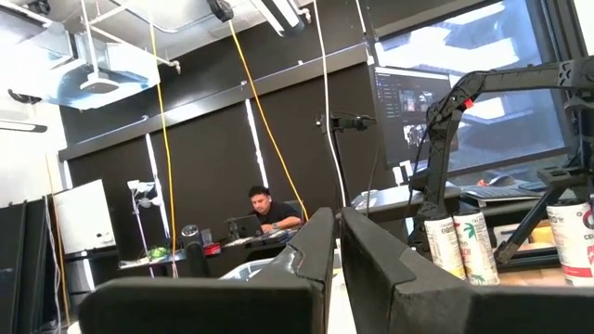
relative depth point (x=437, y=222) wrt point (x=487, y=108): -2.40 m.
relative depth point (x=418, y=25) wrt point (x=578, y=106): 2.58 m.
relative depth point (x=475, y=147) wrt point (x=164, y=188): -0.48 m.
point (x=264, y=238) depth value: 2.40 m.
